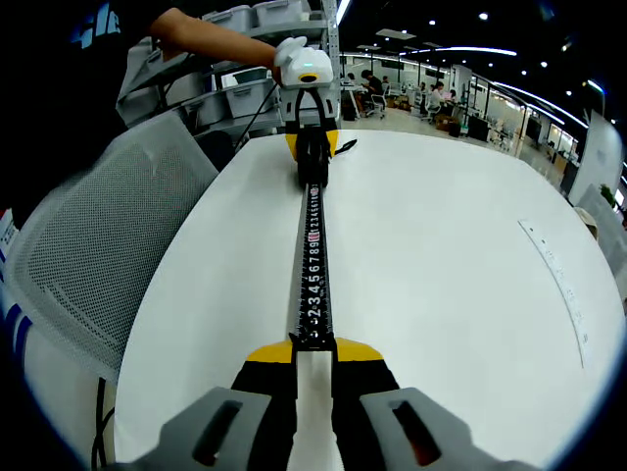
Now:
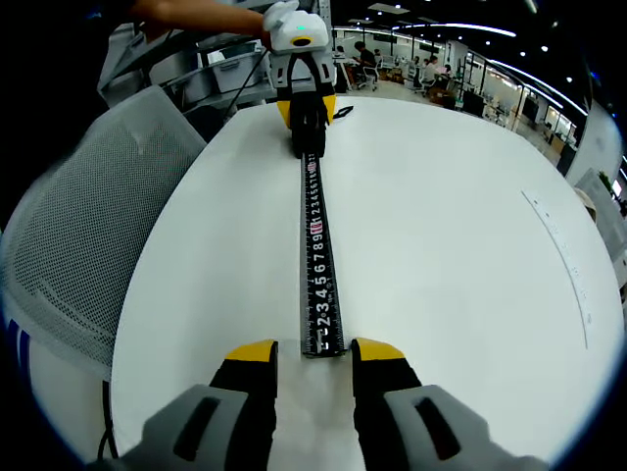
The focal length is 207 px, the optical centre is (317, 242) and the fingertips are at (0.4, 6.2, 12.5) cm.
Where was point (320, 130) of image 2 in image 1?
[324, 163]
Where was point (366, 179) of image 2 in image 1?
[366, 213]
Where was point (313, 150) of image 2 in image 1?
[316, 180]
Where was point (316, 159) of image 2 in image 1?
[319, 187]
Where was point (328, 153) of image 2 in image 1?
[331, 186]
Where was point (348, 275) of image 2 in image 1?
[345, 299]
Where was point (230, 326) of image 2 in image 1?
[239, 339]
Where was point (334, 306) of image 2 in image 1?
[326, 312]
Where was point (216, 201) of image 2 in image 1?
[226, 230]
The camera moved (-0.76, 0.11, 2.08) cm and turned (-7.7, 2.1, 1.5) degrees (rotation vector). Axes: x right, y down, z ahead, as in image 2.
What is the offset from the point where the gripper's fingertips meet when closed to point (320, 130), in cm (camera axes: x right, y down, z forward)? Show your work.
In image 1: (324, 163)
Lens distortion: small
With the camera's turn undone = (324, 163) rotated by (7.7, -2.1, -1.5) degrees = (314, 129)
Shift in x = 314 − 320 = -6 px, too small to triangulate
Depth by eye ≈ 24.1 cm
Right of the camera ≈ 0.5 cm
Down from the camera ≈ -14.5 cm
From the fingertips = (right, down, depth) − fingertips = (0.5, -14.5, 24.1) − (0.4, 6.2, 12.5) = (0.1, -20.7, 11.6) cm
Is that point where the fingertips would close? no
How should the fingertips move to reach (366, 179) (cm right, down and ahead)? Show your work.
In image 1: (366, 213)
Lens distortion: small
With the camera's turn undone = (366, 213) rotated by (7.7, -2.1, -1.5) degrees = (358, 183)
Shift in x = 358 − 366 = -8 px, too small to triangulate
Depth by eye ≈ 23.2 cm
Right of the camera ≈ 5.9 cm
Down from the camera ≈ -7.5 cm
From the fingertips = (right, down, depth) − fingertips = (5.9, -7.5, 23.2) − (0.4, 6.2, 12.5) = (5.5, -13.7, 10.7) cm
Is that point where the fingertips would close? no
